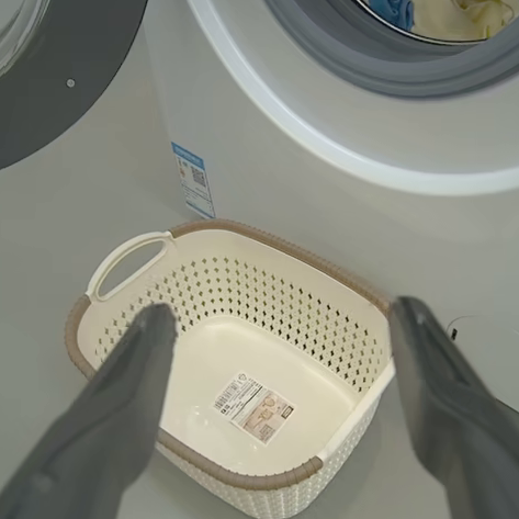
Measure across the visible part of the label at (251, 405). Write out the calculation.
Actual span ≈ 7.6 cm
Endpoints: (226, 386), (280, 428)
Span in pixels = √((280 − 226)² + (428 − 386)²) = 68 px
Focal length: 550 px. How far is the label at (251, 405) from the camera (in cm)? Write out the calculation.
Depth = focal length × actual span / span in pixels = 550 × 7.6 / 68 = 61.5 cm
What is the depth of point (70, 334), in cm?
50.0
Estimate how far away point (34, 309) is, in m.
0.712
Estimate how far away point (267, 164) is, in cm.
59.7
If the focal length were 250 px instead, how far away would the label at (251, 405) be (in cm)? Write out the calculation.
Depth = focal length × actual span / span in pixels = 250 × 7.6 / 68 = 27.9 cm
